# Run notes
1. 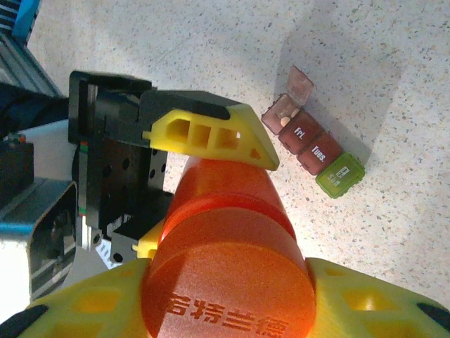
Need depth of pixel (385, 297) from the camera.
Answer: 0.067 m
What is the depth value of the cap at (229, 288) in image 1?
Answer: 0.074 m
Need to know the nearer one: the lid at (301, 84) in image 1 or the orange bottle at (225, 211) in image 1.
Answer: The orange bottle
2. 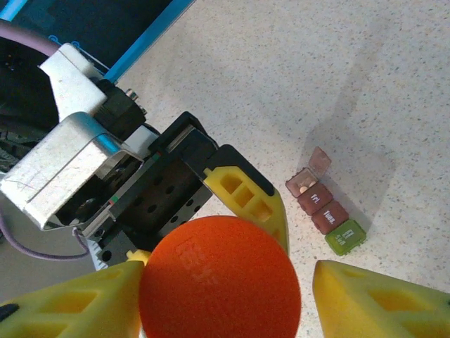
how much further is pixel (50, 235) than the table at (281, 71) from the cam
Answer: 0.144 m
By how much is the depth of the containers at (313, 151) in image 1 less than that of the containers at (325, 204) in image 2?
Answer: 0.068 m
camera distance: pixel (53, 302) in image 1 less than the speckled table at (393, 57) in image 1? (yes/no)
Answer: Yes
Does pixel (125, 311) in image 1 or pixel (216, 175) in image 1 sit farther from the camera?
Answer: Pixel (216, 175) in image 1
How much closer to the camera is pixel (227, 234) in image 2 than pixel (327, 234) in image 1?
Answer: 0.214 m
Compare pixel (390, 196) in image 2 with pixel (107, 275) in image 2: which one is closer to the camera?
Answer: Pixel (107, 275) in image 2
